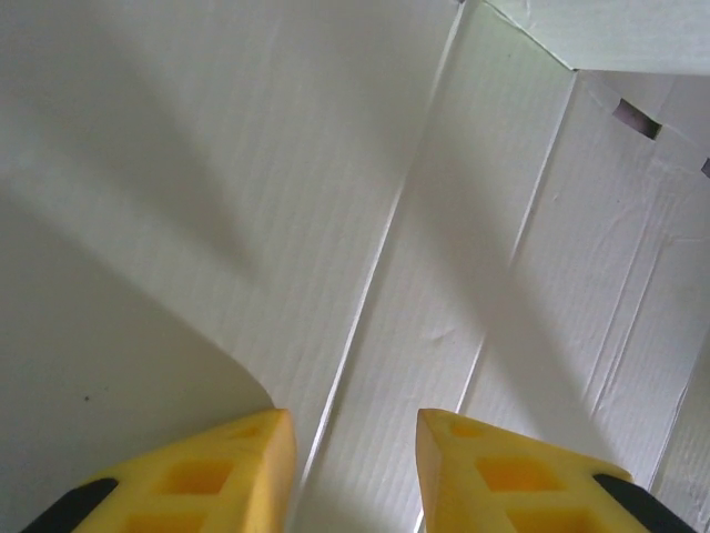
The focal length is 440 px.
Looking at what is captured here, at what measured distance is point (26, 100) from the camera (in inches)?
2.49

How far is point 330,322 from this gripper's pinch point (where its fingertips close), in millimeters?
24

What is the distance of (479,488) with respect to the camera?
0.198 feet

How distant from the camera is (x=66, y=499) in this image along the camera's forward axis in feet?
0.191

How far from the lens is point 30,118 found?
64 millimetres

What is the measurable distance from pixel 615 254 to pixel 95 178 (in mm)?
141

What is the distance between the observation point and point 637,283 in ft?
0.474

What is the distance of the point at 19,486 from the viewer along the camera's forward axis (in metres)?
0.073

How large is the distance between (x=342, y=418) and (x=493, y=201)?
6.4cm

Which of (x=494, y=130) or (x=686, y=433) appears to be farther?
(x=686, y=433)

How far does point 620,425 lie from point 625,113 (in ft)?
0.361

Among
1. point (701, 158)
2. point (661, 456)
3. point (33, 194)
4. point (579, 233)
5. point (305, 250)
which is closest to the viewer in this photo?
point (33, 194)

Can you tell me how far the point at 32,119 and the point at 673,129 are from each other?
16.8 cm

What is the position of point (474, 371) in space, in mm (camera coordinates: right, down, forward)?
(34, 28, 118)

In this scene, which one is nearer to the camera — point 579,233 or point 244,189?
point 244,189

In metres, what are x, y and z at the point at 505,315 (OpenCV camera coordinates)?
(0.043, 0.013, 0.119)

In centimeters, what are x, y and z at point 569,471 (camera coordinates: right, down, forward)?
(3.3, 3.0, 6.4)

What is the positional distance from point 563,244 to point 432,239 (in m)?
0.047

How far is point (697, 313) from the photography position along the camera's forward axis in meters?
0.168

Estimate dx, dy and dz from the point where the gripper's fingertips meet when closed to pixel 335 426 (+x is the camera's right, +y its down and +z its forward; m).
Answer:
(-0.004, 0.002, 0.008)

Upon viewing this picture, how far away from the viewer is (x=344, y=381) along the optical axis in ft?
0.325

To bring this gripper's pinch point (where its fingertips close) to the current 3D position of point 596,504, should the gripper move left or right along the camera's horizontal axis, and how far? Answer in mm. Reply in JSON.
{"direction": "right", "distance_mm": 31}

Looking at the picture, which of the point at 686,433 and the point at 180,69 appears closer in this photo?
the point at 180,69

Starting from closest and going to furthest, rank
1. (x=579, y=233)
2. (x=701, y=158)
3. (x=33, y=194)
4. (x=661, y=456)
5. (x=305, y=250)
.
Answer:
(x=33, y=194) → (x=305, y=250) → (x=579, y=233) → (x=701, y=158) → (x=661, y=456)

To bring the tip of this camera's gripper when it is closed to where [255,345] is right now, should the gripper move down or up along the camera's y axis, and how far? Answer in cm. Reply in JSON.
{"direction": "up", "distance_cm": 2.0}

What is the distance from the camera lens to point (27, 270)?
2.66 inches

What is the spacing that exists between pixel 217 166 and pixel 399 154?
38 millimetres
